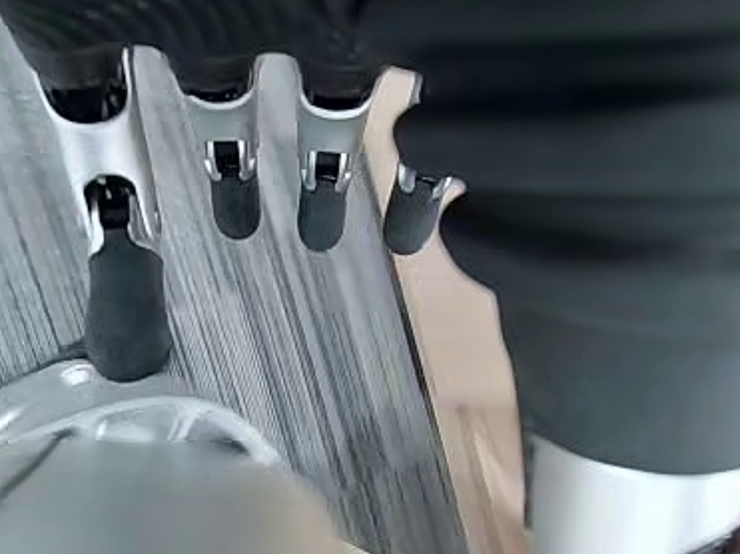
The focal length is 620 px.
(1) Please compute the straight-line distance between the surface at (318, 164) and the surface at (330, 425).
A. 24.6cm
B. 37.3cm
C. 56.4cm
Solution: C
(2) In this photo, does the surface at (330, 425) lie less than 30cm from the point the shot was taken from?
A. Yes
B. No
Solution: B
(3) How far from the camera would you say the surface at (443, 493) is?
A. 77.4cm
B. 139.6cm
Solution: A
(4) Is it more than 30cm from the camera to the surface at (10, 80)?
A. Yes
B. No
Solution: A
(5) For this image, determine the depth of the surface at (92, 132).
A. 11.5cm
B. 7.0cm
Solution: A
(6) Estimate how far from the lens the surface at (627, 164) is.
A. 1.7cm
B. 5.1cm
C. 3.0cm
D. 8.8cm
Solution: B
